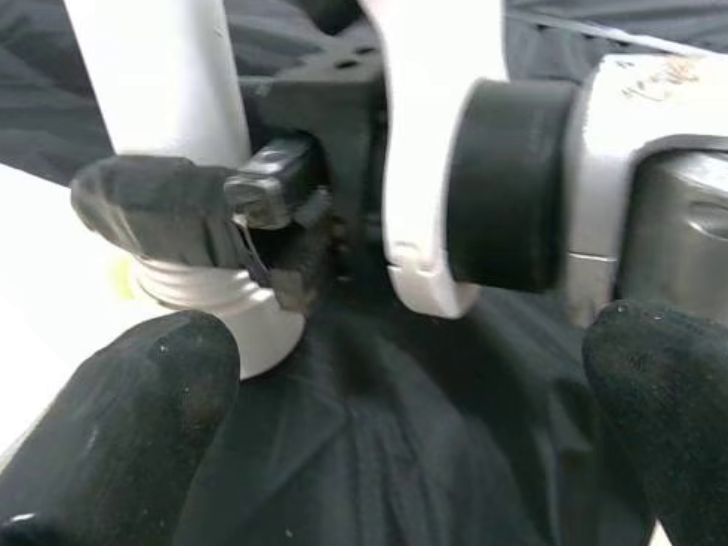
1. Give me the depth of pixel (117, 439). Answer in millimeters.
62 millimeters.
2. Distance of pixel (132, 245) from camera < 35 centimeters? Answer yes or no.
Yes.
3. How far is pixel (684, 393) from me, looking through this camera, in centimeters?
7.3 centimeters.
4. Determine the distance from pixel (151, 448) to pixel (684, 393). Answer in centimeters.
6.4 centimeters.
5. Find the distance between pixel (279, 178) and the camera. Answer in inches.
4.5 inches.
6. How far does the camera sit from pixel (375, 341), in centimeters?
21.4 centimeters.
